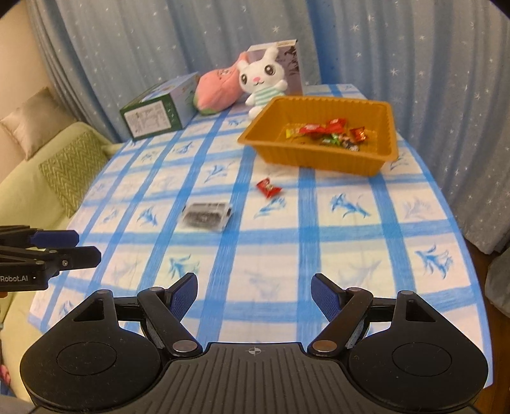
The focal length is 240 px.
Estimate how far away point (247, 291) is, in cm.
28.9
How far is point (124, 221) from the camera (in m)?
0.44
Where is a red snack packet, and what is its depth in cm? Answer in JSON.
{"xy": [264, 186], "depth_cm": 38.9}
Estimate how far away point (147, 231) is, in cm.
40.4
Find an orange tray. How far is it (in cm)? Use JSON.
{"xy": [284, 112], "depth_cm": 52.2}
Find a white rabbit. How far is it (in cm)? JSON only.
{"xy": [261, 78], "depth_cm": 51.8}
